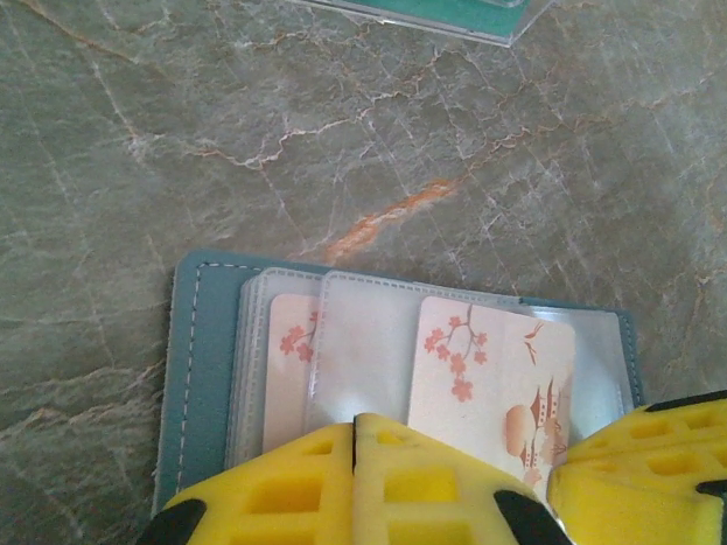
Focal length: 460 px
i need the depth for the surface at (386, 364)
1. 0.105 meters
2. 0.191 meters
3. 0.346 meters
1
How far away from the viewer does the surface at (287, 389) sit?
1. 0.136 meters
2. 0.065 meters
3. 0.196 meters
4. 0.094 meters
4
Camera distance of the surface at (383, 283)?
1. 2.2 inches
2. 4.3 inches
2
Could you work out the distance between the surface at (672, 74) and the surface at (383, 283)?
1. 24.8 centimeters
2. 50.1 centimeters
1
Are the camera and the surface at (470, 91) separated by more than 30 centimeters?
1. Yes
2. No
2
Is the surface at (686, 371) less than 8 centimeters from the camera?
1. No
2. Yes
1
